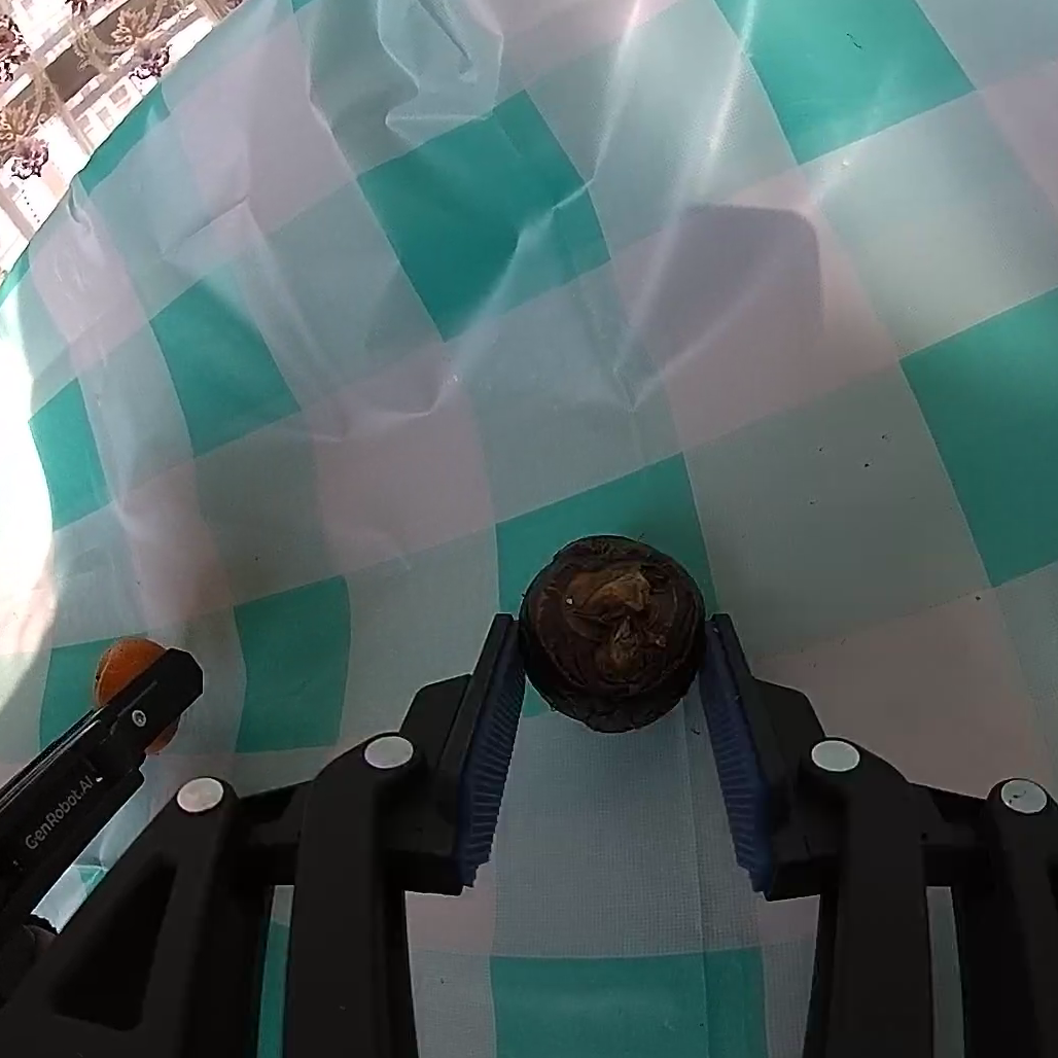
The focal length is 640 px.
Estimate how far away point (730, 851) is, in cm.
10.1
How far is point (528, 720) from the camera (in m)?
0.137
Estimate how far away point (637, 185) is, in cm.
15.0
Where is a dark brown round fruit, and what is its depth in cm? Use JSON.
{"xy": [612, 648], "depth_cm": 10.3}
